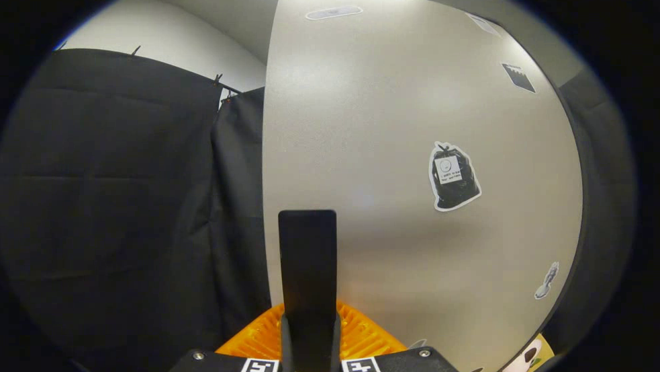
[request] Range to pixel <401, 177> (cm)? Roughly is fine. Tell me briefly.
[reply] 16 cm, roughly.
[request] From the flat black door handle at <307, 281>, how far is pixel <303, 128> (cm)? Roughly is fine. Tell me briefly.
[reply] Straight line: 13 cm.
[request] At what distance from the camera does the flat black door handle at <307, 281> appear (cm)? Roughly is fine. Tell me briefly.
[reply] Looks like 11 cm.
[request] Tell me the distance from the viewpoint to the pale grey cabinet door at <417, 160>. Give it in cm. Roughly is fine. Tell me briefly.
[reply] About 16 cm.
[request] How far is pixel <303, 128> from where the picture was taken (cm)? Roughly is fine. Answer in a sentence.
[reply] It's roughly 17 cm from the lens.
